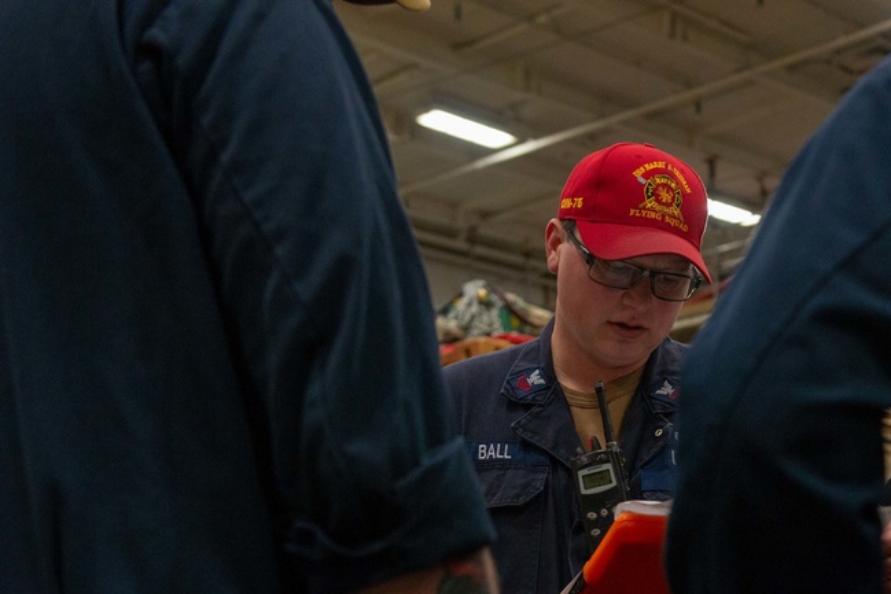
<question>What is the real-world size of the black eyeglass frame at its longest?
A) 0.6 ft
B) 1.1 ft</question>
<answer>A)</answer>
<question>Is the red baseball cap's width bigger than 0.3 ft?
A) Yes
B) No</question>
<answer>A)</answer>
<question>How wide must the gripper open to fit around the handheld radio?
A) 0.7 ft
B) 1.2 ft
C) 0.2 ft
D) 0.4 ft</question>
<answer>C)</answer>
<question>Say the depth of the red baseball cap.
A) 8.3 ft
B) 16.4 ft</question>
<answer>A)</answer>
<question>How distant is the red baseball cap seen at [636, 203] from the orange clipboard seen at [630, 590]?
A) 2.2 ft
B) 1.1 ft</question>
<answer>A)</answer>
